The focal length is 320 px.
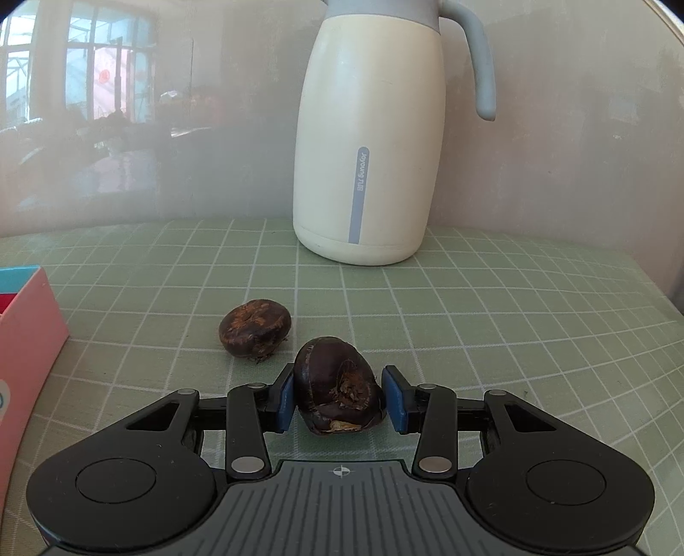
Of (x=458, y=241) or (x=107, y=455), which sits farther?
(x=458, y=241)

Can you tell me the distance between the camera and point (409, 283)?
25.5cm

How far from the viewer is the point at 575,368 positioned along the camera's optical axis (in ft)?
0.61

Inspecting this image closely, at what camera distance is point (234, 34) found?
24.4cm

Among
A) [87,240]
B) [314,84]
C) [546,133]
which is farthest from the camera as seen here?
[546,133]

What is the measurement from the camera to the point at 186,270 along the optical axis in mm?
245

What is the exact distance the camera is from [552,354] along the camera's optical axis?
0.645 ft

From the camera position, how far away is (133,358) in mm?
162

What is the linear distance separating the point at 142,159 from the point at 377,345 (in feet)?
1.14

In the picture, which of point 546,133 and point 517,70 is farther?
point 546,133

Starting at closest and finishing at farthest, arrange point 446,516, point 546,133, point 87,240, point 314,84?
point 446,516 → point 314,84 → point 87,240 → point 546,133

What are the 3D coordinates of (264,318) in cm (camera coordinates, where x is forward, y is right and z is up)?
(16.6, -4.1, -1.2)

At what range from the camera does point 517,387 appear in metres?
0.17

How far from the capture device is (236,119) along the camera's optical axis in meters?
0.30

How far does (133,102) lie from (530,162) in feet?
1.65

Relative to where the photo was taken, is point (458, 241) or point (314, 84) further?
point (458, 241)

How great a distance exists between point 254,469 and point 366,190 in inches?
8.20

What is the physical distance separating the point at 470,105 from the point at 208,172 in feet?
1.03

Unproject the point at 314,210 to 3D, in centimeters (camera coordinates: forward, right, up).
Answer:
(25.5, -2.3, 6.9)

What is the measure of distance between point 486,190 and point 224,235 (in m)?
0.32

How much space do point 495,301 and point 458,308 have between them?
0.04m

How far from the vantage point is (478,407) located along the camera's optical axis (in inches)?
3.62

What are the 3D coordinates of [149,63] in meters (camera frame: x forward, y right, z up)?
(0.243, -0.221, 0.266)
